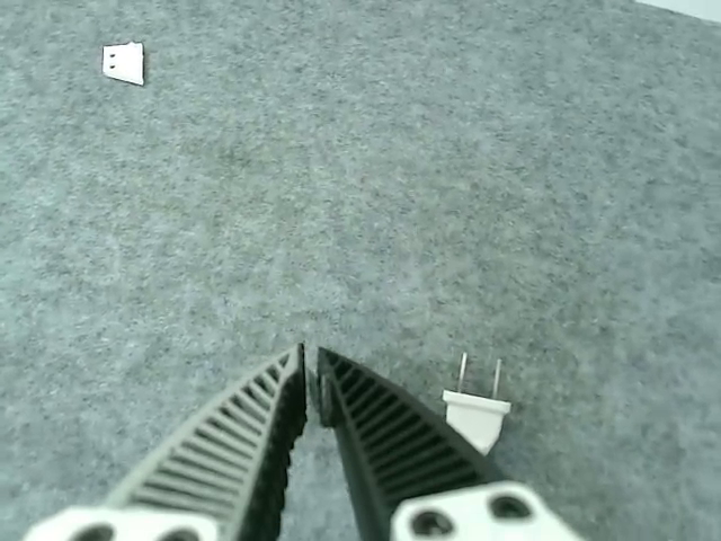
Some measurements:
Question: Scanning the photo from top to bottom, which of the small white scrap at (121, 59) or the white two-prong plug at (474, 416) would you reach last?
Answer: the white two-prong plug

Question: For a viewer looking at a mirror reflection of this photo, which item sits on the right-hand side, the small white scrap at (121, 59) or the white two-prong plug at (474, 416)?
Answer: the small white scrap

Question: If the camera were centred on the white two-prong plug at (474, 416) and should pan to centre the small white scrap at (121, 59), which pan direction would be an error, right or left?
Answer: right

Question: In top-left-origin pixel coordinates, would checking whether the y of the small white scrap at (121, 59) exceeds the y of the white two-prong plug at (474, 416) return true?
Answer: no

